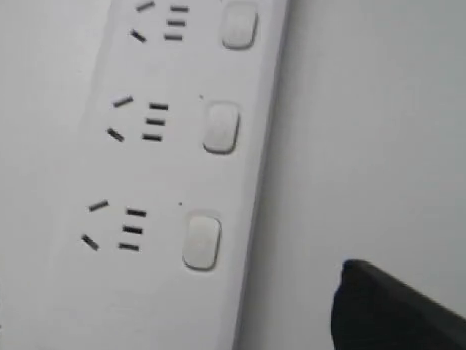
Q: What forward advance puts the fingertips level with the power strip at column 142, row 301? In m, please.
A: roughly 0.040 meters
Q: For the power strip at column 142, row 301, what's the left/right correction for the gripper? In m, please.
A: left by 0.009 meters
